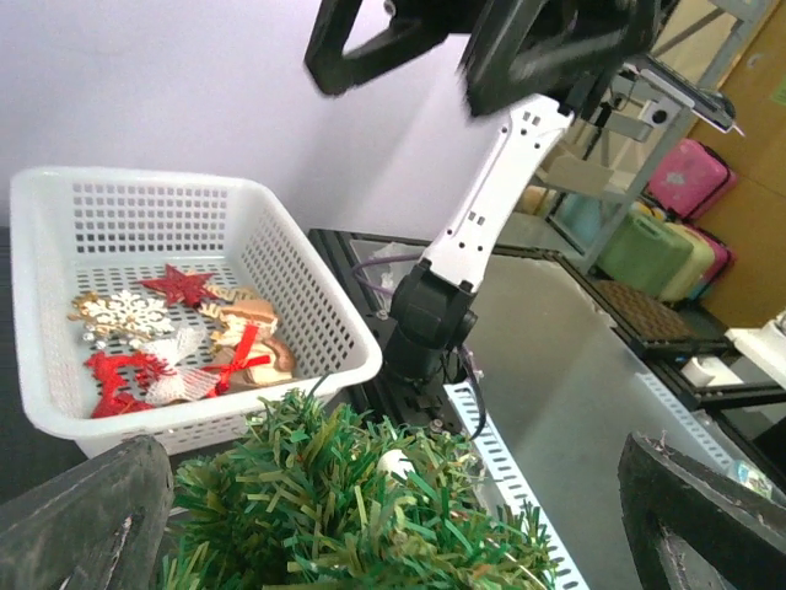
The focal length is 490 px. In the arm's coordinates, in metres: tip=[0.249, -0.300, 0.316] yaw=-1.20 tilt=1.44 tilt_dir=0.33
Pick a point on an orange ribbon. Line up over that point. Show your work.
Orange ribbon: at (241, 361)
Going straight down, the gripper lands: below the image
Error right in the image ~ -0.080 m
Error up in the image ~ 0.292 m
Image right, in the arm's axes = (cos(yaw), sin(yaw)) = (cos(-1.20), sin(-1.20)) = (0.362, -0.932)
Image up, in the arm's axes = (-sin(yaw), cos(yaw)) = (0.932, 0.362)
Move = error right * image right + error up * image up = -0.080 * (0.362, -0.932) + 0.292 * (0.932, 0.362) = (0.243, 0.180) m
Goal = tip + move = (0.249, -0.300) + (0.243, 0.180) = (0.492, -0.120) m
Length of the move = sqrt(0.243**2 + 0.180**2) = 0.302 m
Lined up to begin with (within 0.02 m)? 0.302 >= 0.02, so no
